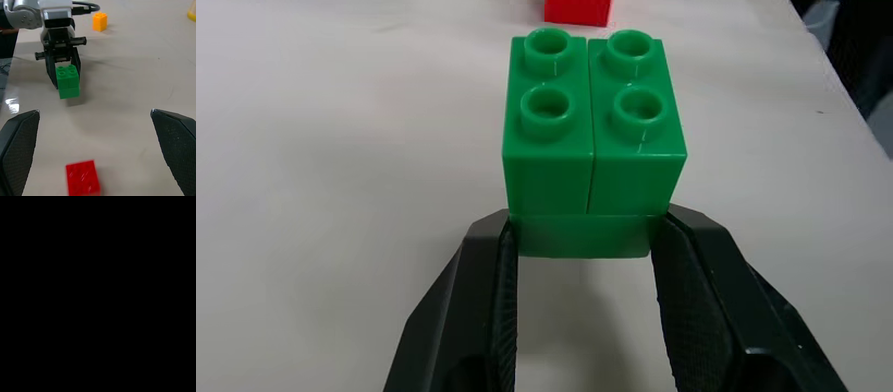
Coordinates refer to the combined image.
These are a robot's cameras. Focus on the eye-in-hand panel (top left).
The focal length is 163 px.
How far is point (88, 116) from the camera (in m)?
0.244
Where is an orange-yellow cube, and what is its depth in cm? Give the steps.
Pixel: (99, 22)
Edge pixels: (100, 11), (100, 31)
Span in pixels = 31 − 11 = 20 px
Real span ≈ 5.5 cm
Distance from the camera = focal length × real span / span in pixels = 163 × 5.5 / 20 = 44.8 cm
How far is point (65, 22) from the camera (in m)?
0.252
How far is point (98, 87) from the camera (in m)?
0.289
